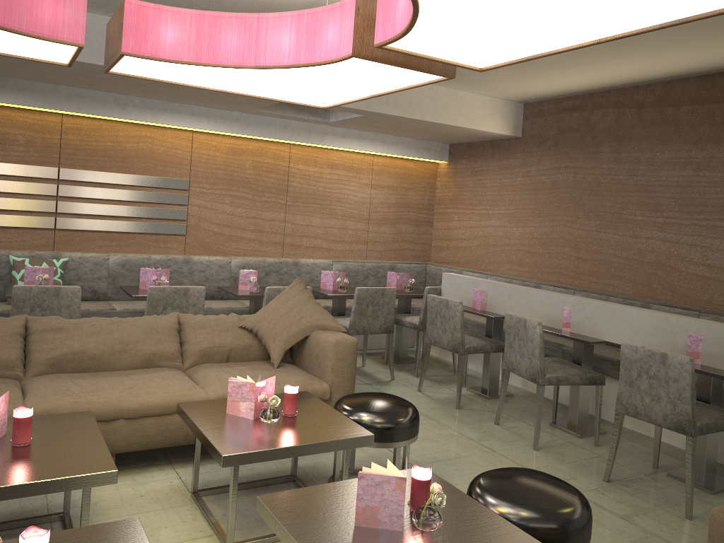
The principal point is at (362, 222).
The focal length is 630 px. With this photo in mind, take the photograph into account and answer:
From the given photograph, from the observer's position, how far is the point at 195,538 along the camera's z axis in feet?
8.13

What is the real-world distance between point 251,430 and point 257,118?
373 centimetres

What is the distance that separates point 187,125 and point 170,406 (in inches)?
120

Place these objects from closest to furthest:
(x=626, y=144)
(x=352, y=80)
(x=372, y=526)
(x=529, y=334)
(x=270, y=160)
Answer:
1. (x=372, y=526)
2. (x=352, y=80)
3. (x=529, y=334)
4. (x=626, y=144)
5. (x=270, y=160)

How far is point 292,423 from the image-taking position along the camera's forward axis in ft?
8.79

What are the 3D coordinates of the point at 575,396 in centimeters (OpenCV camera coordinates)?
(141, 116, 414)

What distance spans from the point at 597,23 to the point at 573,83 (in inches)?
137

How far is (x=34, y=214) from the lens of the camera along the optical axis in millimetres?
5060

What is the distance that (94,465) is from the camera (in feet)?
6.97

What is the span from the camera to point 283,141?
6.08 metres

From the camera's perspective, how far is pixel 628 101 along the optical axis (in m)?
4.98

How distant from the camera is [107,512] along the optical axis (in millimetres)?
2631

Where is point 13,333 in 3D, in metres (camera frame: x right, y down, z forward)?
(-1.77, 0.56, 3.16)

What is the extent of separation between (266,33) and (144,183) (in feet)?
10.9

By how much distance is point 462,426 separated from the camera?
4.07 meters

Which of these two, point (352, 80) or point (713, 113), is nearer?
point (352, 80)

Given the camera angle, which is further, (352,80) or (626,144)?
(626,144)

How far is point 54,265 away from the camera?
4.92 m

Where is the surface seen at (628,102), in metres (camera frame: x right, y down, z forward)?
(2.13, -0.96, 4.99)

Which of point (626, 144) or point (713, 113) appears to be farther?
point (626, 144)

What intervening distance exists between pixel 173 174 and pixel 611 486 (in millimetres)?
4205

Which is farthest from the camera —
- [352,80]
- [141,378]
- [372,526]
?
[141,378]

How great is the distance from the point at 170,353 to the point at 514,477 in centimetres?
207
